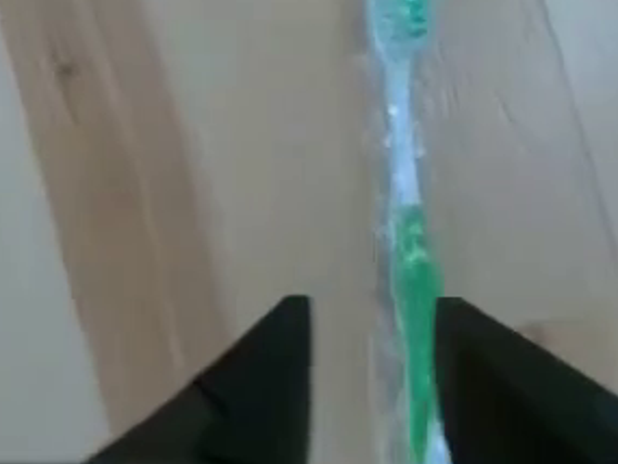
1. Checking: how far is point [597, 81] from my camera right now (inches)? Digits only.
6.5
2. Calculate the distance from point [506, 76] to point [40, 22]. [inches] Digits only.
4.7
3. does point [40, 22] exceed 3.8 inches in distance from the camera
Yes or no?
yes
